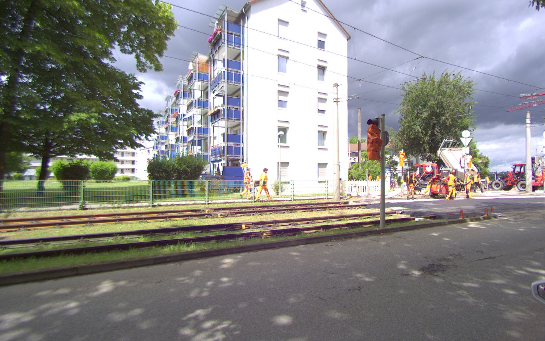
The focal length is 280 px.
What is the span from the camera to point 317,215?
1016cm

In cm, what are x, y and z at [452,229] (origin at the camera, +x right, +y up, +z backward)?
(487, -149, -766)

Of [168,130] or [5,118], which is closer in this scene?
[5,118]

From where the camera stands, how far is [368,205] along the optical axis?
14110 millimetres

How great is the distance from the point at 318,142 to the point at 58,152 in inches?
719

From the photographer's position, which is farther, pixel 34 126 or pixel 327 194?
pixel 327 194

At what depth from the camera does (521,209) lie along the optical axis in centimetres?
1224

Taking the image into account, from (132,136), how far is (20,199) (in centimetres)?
581

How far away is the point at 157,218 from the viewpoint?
9290mm

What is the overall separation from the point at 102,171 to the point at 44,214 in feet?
89.8

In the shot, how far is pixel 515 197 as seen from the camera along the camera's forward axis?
17.4 metres

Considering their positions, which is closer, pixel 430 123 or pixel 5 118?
pixel 5 118

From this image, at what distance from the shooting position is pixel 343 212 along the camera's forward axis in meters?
12.0

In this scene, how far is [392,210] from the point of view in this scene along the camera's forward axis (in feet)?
39.6

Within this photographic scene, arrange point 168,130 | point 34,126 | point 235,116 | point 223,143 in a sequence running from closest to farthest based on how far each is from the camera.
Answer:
point 34,126, point 235,116, point 223,143, point 168,130

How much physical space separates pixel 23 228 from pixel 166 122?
129 feet

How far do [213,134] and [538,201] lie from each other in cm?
2544

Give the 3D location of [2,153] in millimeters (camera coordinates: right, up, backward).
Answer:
(-12137, 841, -12456)

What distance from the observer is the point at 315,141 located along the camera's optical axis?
78.8 feet

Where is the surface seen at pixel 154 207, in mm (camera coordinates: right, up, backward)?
(-5052, -1423, -11778)

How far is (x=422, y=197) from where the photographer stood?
17355mm

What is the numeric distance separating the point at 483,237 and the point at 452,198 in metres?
12.5

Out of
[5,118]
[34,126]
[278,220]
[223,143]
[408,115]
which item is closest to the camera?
[278,220]
